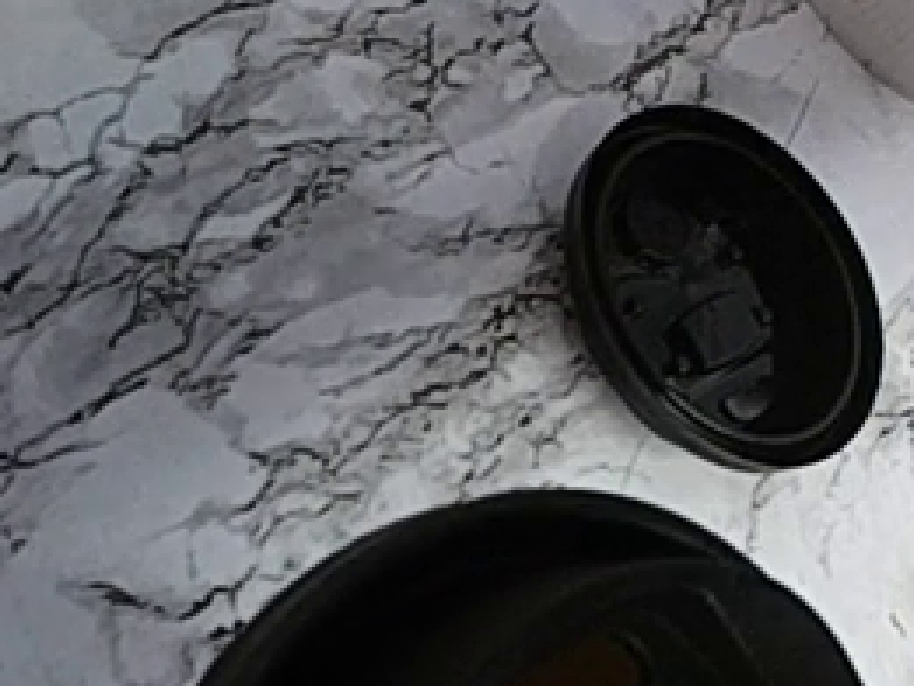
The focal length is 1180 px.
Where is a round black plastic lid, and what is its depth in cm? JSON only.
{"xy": [719, 281], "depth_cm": 28.2}
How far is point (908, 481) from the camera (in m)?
0.302
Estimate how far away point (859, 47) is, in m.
0.332
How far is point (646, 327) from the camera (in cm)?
26.6
